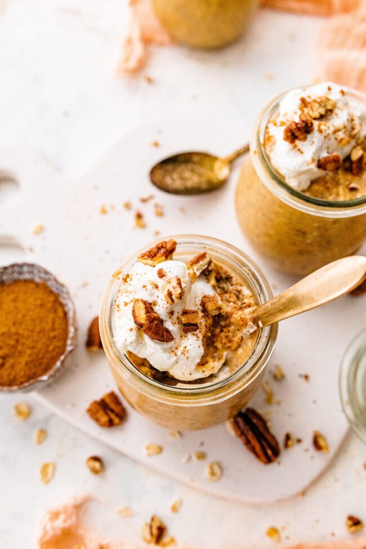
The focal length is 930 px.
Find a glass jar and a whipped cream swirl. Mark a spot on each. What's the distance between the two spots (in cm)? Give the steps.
Glass jar: pixel (195, 395), depth ~ 40.5 cm
Whipped cream swirl: pixel (168, 313), depth ~ 40.4 cm
Offset in the image plane ~ 3.8 cm
Depth offset = 40.5 - 40.4 = 0.1 cm
Straight-line distance = sqrt(offset in the image plane**2 + depth offset**2) = sqrt(3.8**2 + 0.1**2) = 3.8 cm
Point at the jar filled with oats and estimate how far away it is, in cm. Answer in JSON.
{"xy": [186, 331], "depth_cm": 40.9}
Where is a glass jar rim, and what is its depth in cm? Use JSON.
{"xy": [216, 386], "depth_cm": 40.6}
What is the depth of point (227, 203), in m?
0.531
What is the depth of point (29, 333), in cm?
49.2
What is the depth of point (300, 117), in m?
0.440
